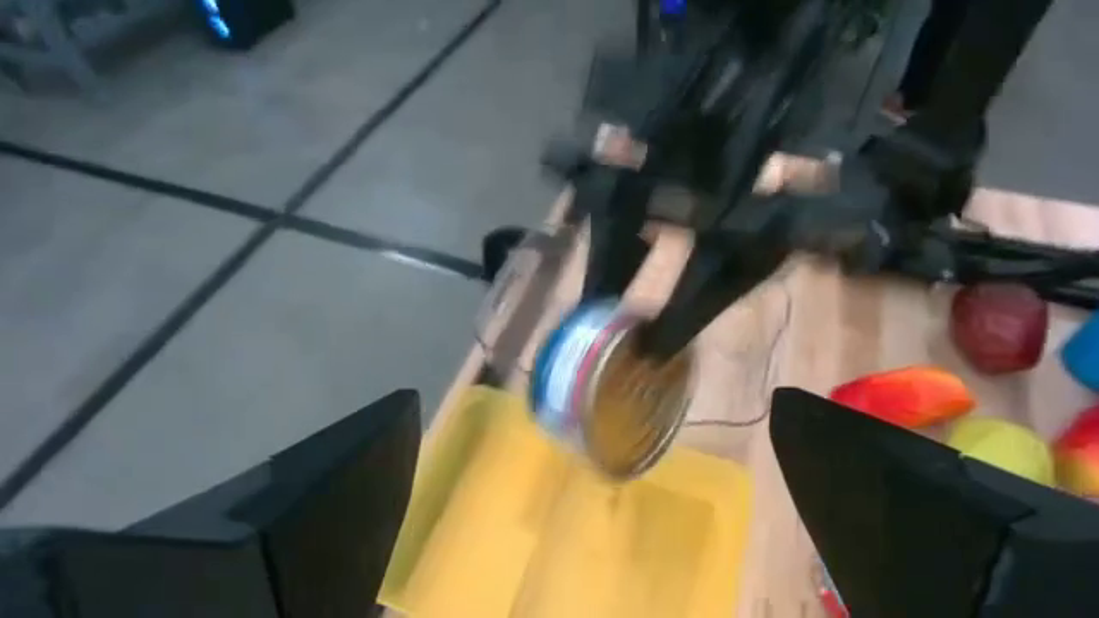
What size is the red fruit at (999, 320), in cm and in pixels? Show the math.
Real size ≈ 8.6 cm
Edges: (999, 284), (999, 373)
Size in pixels = 373 − 284 = 89 px
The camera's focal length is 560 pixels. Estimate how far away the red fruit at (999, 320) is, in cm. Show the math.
Depth = focal length × real size / size in pixels = 560 × 8.6 / 89 = 54.1 cm
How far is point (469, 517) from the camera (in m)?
0.49
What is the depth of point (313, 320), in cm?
177.1
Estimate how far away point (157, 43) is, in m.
3.15
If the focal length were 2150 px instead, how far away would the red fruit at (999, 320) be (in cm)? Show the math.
Depth = focal length × real size / size in pixels = 2150 × 8.6 / 89 = 207.8 cm
